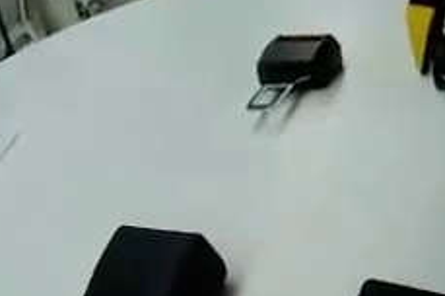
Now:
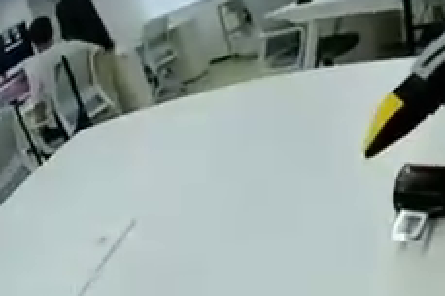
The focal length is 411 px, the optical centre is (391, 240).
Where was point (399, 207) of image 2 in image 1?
[264, 80]
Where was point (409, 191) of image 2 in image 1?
[275, 62]
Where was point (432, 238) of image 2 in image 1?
[296, 111]
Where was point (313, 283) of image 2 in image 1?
[160, 163]
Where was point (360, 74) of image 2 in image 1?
out of view
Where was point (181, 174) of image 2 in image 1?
[70, 82]
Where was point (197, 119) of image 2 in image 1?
[99, 32]
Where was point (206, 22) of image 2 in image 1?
out of view
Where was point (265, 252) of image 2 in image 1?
[123, 139]
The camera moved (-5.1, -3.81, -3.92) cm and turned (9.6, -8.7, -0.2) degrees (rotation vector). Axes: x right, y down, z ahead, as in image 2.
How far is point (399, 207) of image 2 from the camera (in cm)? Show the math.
Same point in image 1: (264, 80)
Lens distortion: too large to triangulate
Estimated depth ≈ 31.8 cm
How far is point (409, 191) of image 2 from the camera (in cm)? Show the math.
Same point in image 1: (275, 62)
Lens distortion: too large to triangulate
Estimated depth ≈ 31.2 cm
